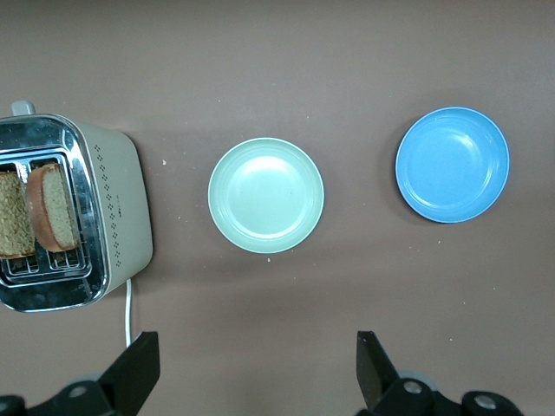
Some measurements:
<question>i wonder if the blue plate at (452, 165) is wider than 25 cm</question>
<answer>No.</answer>
